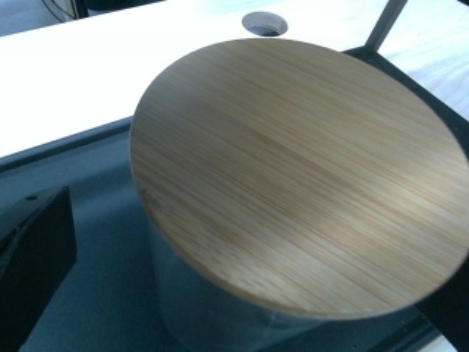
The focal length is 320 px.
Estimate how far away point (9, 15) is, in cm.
148.2
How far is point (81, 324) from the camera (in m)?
0.160
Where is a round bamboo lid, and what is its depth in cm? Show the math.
Location: (304, 176)
Endpoints: (139, 106), (466, 254)
Size in pixels = sqrt((466 - 139)^2 + (254 - 106)^2) = 359 px
Actual size ≈ 6.2 cm
Depth = focal length * actual size / size in pixels = 320 * 6.2 / 359 = 5.5 cm
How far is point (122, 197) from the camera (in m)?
0.201
